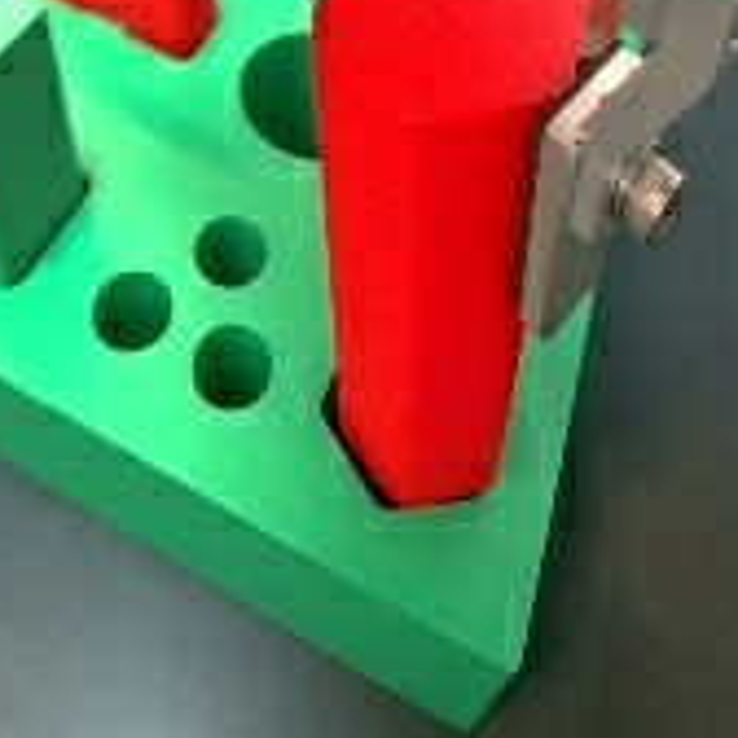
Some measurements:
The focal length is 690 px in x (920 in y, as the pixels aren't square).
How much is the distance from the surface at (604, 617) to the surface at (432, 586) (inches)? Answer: 2.2 in
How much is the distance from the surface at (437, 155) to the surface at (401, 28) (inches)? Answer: 0.8 in
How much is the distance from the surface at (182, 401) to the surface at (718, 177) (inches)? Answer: 8.3 in
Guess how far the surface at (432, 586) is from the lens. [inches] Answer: 6.9 in
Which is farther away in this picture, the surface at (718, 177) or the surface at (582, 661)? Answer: The surface at (718, 177)
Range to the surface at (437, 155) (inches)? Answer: 4.5 in
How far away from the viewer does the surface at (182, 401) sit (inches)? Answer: 7.5 in
